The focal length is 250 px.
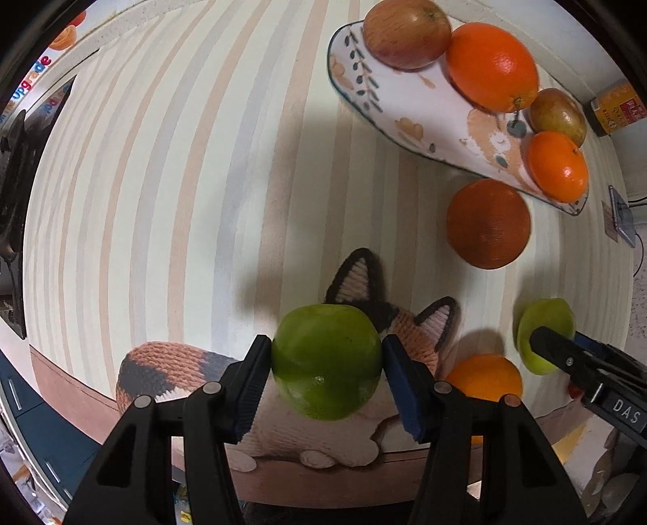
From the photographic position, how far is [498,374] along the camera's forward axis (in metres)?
0.111

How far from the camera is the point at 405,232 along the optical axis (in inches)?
5.79

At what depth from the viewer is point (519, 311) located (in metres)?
0.152

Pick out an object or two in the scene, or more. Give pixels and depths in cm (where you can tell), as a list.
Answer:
- green apple [328, 364]: 9.1 cm
- yellow jar [615, 107]

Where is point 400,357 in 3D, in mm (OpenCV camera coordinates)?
(30, 33, 92)

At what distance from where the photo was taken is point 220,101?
0.140m

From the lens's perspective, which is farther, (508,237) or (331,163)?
(331,163)

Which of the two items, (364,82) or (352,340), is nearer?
(352,340)

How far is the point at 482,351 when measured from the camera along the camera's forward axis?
151mm

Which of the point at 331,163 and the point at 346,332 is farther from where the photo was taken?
the point at 331,163

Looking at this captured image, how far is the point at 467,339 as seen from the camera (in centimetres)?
15.0

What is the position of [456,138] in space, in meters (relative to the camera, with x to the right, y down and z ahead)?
(0.094, -0.097, 0.140)

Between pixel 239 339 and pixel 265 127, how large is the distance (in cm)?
14.0

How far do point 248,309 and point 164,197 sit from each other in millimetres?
99

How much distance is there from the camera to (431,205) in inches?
5.80

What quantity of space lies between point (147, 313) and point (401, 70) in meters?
0.261

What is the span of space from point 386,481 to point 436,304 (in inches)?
6.22

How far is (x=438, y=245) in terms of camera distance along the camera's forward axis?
0.486 ft
